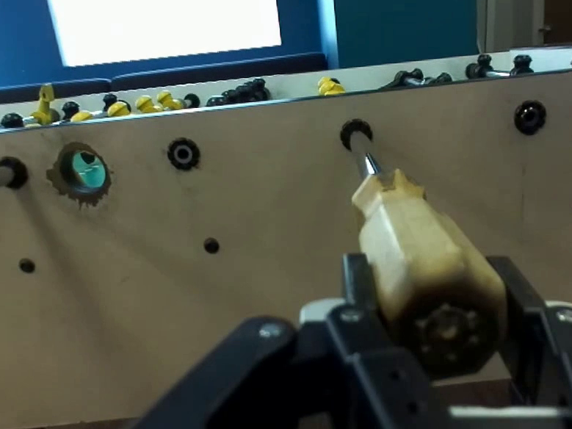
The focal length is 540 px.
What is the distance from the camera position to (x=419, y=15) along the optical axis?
2077 mm

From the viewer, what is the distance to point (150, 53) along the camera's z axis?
12.763ft

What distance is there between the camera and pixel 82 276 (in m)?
0.518

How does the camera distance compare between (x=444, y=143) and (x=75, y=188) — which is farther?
(x=75, y=188)

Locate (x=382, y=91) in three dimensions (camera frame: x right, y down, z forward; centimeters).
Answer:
(8.2, -10.4, 45.5)

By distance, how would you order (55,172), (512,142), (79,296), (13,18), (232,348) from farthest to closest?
(13,18) > (79,296) > (55,172) > (512,142) > (232,348)

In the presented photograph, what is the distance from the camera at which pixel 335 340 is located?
0.384 feet

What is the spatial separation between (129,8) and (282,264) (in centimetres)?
376.4

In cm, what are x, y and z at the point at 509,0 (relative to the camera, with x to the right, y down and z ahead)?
(224.1, -215.0, 533.0)

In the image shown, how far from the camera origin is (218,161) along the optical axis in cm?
48.0

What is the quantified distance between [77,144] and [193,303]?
17.5 centimetres

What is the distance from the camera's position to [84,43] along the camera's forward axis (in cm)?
386.8

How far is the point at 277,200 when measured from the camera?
486 mm

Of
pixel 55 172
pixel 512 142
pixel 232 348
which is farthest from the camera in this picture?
pixel 55 172

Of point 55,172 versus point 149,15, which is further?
point 149,15

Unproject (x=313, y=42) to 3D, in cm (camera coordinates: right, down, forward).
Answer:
(20.3, -122.0, 385.6)

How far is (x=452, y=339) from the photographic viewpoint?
132mm

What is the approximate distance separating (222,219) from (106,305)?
14.4cm

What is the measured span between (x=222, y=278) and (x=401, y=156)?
0.199m

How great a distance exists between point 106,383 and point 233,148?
27.5 cm

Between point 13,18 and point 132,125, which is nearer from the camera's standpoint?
point 132,125

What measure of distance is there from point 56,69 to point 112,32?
456 millimetres

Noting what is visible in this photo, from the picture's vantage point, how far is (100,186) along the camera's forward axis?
0.493 m
